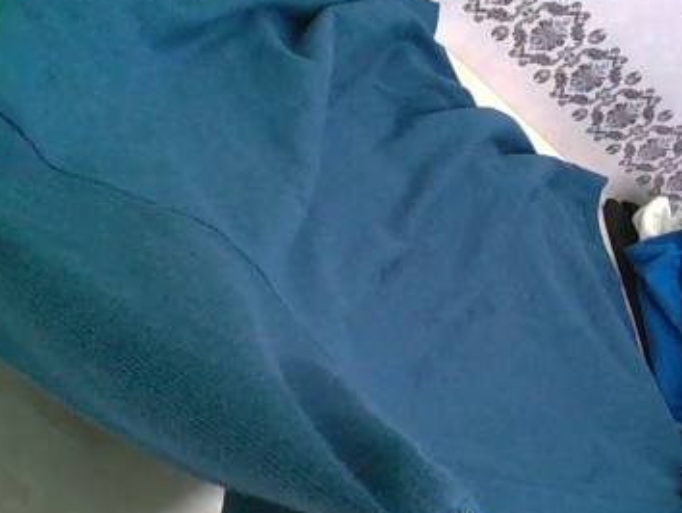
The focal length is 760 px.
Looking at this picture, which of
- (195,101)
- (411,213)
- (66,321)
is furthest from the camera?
(411,213)

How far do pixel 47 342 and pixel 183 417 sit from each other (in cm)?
4.6

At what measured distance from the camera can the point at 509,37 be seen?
0.620m

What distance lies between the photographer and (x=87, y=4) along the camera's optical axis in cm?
29.9

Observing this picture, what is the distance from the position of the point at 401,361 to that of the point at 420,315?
3.6 centimetres

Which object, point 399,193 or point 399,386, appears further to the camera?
point 399,193

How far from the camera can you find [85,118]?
11.05 inches

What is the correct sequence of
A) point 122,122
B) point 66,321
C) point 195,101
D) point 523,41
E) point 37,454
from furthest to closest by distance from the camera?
1. point 523,41
2. point 195,101
3. point 122,122
4. point 37,454
5. point 66,321

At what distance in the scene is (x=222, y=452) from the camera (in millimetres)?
122

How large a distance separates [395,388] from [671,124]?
47.0 cm

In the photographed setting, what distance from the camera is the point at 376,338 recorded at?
36.2 cm

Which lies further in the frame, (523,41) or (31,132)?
(523,41)

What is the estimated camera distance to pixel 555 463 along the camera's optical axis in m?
0.429

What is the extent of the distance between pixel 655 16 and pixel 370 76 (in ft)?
0.979

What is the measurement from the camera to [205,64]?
1.132 feet

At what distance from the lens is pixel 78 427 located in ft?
0.828

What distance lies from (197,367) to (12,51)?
0.581 feet

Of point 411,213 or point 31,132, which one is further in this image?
point 411,213

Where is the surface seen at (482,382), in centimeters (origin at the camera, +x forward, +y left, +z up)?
(41.4, -7.9, -7.0)

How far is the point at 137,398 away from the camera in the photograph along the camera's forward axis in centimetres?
13.9

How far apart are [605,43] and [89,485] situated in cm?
54.2

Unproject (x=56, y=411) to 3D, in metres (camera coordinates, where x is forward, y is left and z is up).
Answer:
(0.250, 0.090, -0.050)

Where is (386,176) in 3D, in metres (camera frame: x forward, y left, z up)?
(0.419, -0.026, 0.044)
